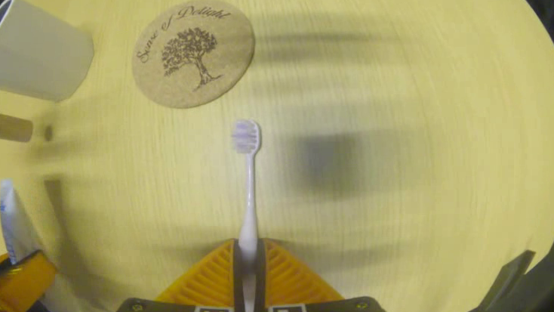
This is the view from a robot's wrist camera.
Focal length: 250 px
Estimate the distance between the camera and the toothbrush at pixel (247, 181). (in mm) Roughly is fine. Reply in plain English.
Answer: 130 mm from the camera.
When you look at this picture and think about how far things are from the camera, which would you say is nearer, pixel (124, 308) or pixel (107, 214)? Reply in plain English.
Answer: Pixel (124, 308) is nearer the lens.
How far away from the viewer does pixel (298, 174) sit? (in mm) Roughly is fine. Reply in plain English.
Answer: That's 129 mm.
distance camera pixel (174, 231)
(in mm) Roughly is fine. Reply in plain English.
Answer: Pixel (174, 231) sits about 130 mm away.
Determine the distance from pixel (232, 300) to the toothbrush at pixel (247, 181). (in mm) Roughly is fine. Reply in plain English.
Answer: They're about 69 mm apart.
